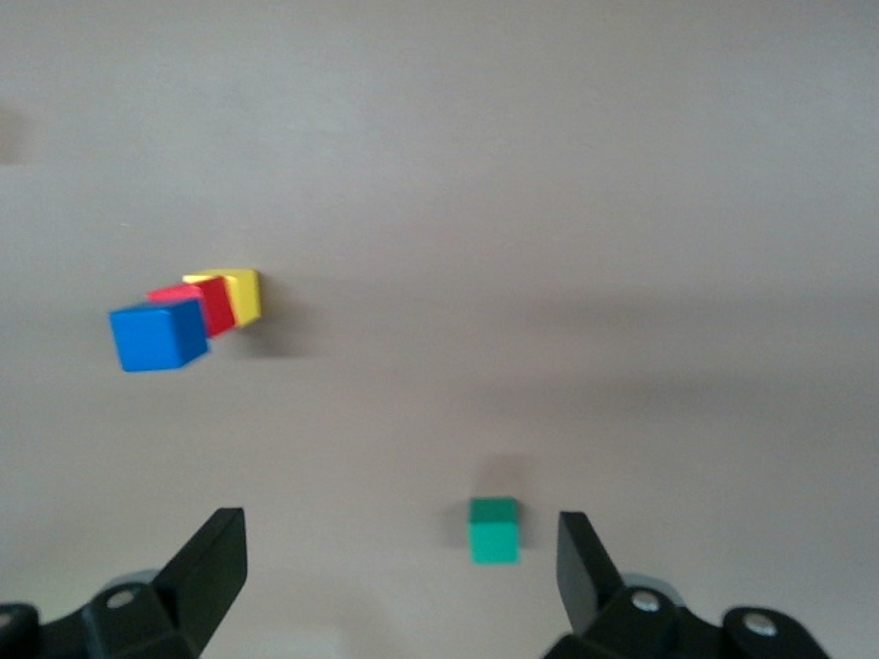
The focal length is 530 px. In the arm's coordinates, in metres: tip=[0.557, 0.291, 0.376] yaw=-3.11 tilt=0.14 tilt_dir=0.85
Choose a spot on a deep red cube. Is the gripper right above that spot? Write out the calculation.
Deep red cube: at (209, 291)
Where the gripper would land: (465, 307)
Error right in the picture ≈ -0.222 m
Error up in the picture ≈ 0.028 m
Picture right, in the arm's axes = (cos(yaw), sin(yaw)) = (cos(-3.11), sin(-3.11)) = (-1.000, -0.032)
Picture up, in the arm's axes = (-sin(yaw), cos(yaw)) = (0.032, -1.000)
Move = error right × picture right + error up × picture up = -0.222 × (-1.000, -0.032) + 0.028 × (0.032, -1.000) = (0.223, -0.021) m
Goal = tip + move = (0.557, 0.291) + (0.223, -0.021) = (0.780, 0.270) m
Distance to move = √(0.223² + (-0.021)²) = 0.224 m
Lined up (within 0.02 m)? 0.224 ≥ 0.02, so no
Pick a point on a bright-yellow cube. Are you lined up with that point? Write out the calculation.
Bright-yellow cube: at (242, 282)
Where the gripper would land: (465, 307)
Error right in the picture ≈ -0.215 m
Error up in the picture ≈ 0.030 m
Picture right, in the arm's axes = (cos(yaw), sin(yaw)) = (cos(-3.11), sin(-3.11)) = (-1.000, -0.032)
Picture up, in the arm's axes = (-sin(yaw), cos(yaw)) = (0.032, -1.000)
Move = error right × picture right + error up × picture up = -0.215 × (-1.000, -0.032) + 0.030 × (0.032, -1.000) = (0.216, -0.023) m
Goal = tip + move = (0.557, 0.291) + (0.216, -0.023) = (0.773, 0.268) m
Distance to move = √(0.216² + (-0.023)²) = 0.217 m
Lined up (within 0.02 m)? 0.217 ≥ 0.02, so no
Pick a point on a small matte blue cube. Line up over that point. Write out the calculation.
Small matte blue cube: at (160, 337)
Where the gripper would land: (465, 307)
Error right in the picture ≈ -0.229 m
Error up in the picture ≈ 0.003 m
Picture right, in the arm's axes = (cos(yaw), sin(yaw)) = (cos(-3.11), sin(-3.11)) = (-1.000, -0.032)
Picture up, in the arm's axes = (-sin(yaw), cos(yaw)) = (0.032, -1.000)
Move = error right × picture right + error up × picture up = -0.229 × (-1.000, -0.032) + 0.003 × (0.032, -1.000) = (0.229, 0.004) m
Goal = tip + move = (0.557, 0.291) + (0.229, 0.004) = (0.786, 0.295) m
Distance to move = √(0.229² + 0.004²) = 0.229 m
Lined up before the move (within 0.02 m)? 0.229 ≥ 0.02, so no
